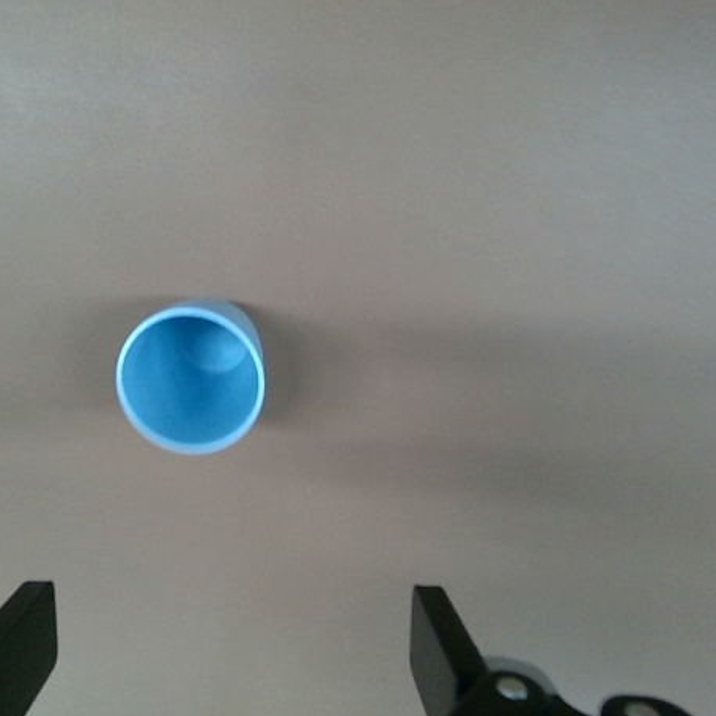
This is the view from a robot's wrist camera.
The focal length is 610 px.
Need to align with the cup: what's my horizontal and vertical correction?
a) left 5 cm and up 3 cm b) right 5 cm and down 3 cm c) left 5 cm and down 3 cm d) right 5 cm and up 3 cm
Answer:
a
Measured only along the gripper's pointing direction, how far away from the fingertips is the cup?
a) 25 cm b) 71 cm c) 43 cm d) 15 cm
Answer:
a
